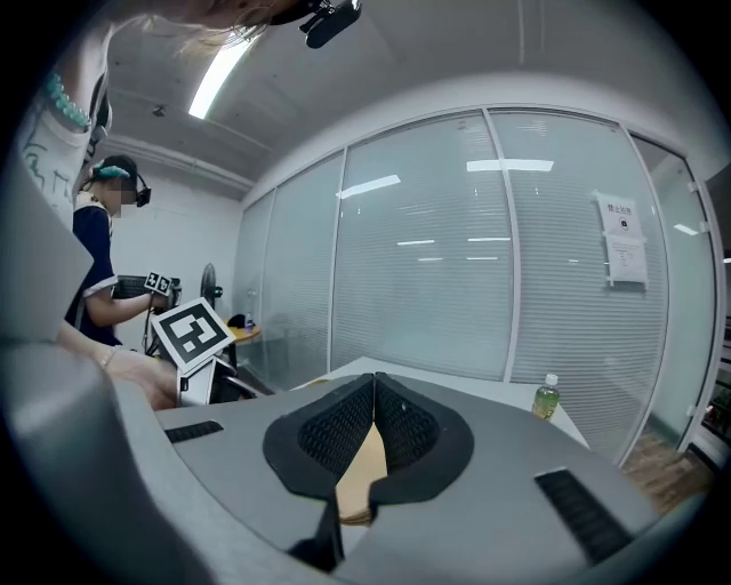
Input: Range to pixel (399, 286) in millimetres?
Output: 958 mm
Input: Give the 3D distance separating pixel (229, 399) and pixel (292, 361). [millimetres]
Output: 1484 mm
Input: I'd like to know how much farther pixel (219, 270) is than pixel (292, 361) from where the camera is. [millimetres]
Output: 797 mm
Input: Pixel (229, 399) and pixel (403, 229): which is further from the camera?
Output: pixel (403, 229)
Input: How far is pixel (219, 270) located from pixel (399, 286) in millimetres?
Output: 2834 mm
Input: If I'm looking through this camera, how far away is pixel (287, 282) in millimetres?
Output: 1481 mm
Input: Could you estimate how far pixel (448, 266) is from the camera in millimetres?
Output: 831 mm
